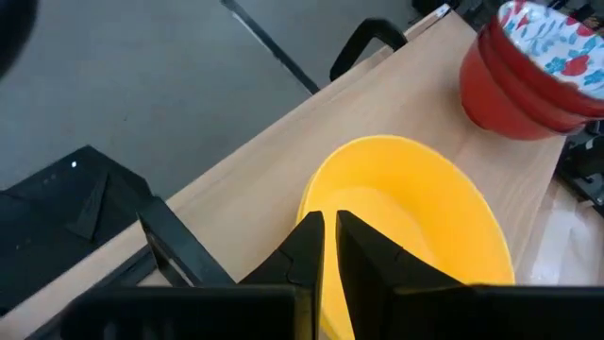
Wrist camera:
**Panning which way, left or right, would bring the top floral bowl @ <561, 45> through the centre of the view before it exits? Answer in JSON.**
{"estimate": "right"}

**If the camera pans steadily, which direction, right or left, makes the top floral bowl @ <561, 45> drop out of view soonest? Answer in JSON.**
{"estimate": "left"}

